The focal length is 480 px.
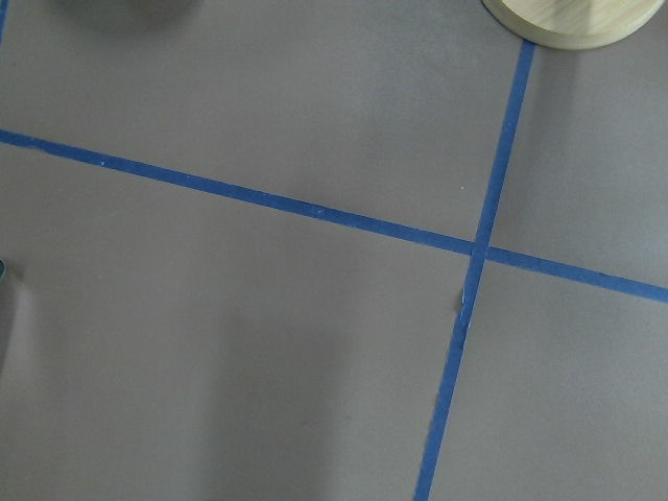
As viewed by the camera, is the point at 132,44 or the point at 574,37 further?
the point at 132,44

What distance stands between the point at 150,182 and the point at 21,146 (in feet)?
0.352

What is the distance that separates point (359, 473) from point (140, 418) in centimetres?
16.4

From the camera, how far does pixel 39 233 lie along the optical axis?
36.6 cm

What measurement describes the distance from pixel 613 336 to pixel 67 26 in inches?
18.47

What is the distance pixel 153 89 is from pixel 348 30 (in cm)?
15.4

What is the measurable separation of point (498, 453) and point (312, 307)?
0.166 m

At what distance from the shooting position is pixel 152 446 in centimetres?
35.2

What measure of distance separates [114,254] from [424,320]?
0.770ft

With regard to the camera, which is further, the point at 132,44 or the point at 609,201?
the point at 132,44

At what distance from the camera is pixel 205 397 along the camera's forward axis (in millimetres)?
352

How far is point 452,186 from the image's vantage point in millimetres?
351

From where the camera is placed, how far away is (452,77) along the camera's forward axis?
1.167 feet

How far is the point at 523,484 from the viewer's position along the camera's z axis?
337 mm

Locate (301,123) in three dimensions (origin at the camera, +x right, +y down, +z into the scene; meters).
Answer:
(-0.025, -0.093, 0.360)

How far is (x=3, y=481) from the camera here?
356 mm

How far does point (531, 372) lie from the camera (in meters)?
0.341

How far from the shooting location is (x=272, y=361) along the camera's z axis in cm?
35.1

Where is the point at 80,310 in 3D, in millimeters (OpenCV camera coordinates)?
(-190, 46, 361)

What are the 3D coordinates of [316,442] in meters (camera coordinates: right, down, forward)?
(-0.013, 0.138, 0.346)
